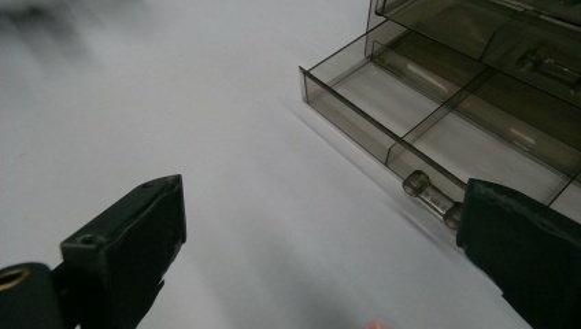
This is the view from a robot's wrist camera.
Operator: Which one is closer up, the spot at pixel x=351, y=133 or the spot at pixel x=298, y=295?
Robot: spot at pixel x=298, y=295
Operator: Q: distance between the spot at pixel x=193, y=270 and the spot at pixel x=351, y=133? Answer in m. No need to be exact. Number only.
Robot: 0.12
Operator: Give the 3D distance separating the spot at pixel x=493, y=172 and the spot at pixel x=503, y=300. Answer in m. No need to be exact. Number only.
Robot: 0.07
